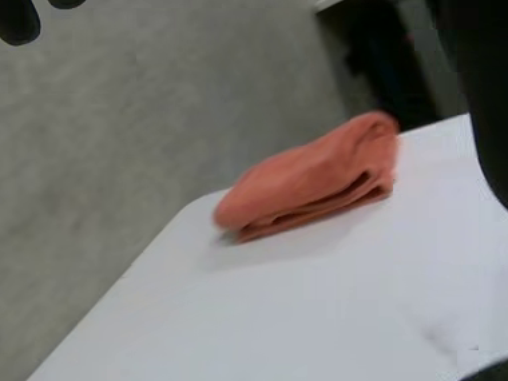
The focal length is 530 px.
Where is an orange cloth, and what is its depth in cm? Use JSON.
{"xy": [310, 178], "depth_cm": 59.1}
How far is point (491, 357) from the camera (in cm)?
33.4
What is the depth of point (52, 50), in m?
0.824
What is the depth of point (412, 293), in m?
0.427
